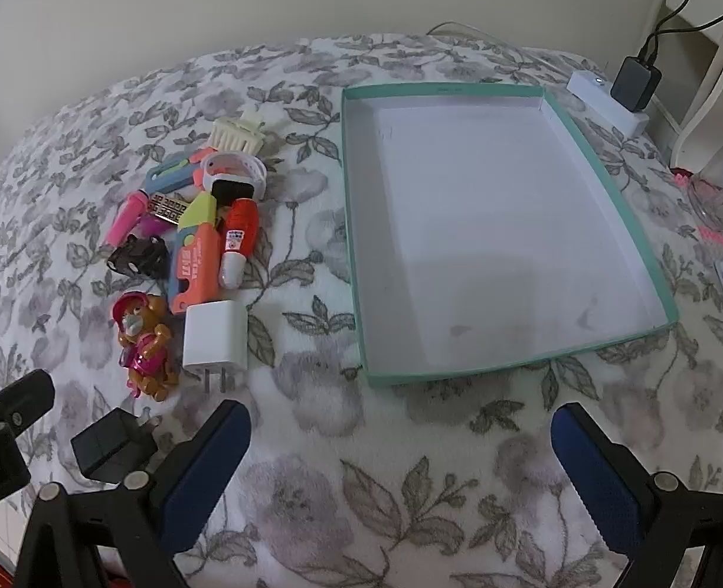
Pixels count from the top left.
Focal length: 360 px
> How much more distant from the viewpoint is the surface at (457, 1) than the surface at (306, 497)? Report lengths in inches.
With the surface at (306, 497) set to zero depth, the surface at (457, 1) sits at 9.2in.
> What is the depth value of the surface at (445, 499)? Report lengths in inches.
The camera depth at the surface at (445, 499) is 7.2in.
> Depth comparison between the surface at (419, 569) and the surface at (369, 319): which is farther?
For the surface at (419, 569) versus the surface at (369, 319), the deeper object is the surface at (369, 319).
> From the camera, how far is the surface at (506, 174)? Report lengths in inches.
The camera is separated from the surface at (506, 174) by 11.6in.
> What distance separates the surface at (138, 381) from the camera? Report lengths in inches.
Measured from the camera, the surface at (138, 381) is 8.4in away.
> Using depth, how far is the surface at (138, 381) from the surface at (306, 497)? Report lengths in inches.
The actual distance between the surface at (138, 381) and the surface at (306, 497) is close to 5.4in.
